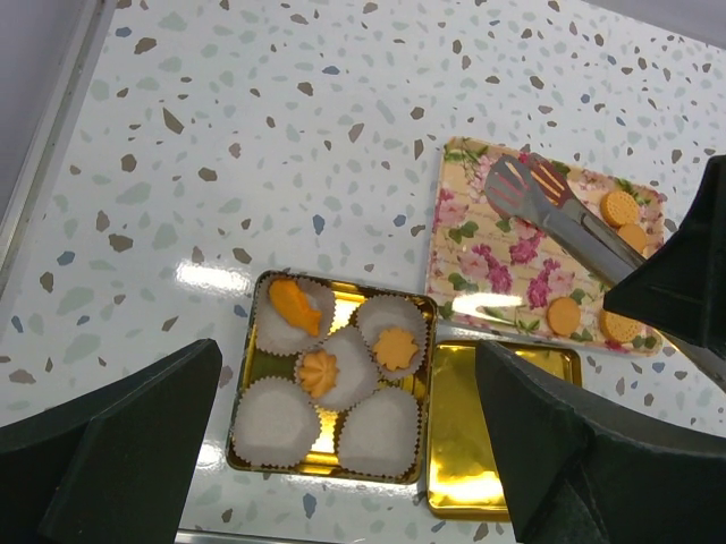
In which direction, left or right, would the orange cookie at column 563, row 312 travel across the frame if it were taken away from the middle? Right.
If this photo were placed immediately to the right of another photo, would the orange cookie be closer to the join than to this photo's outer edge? No.
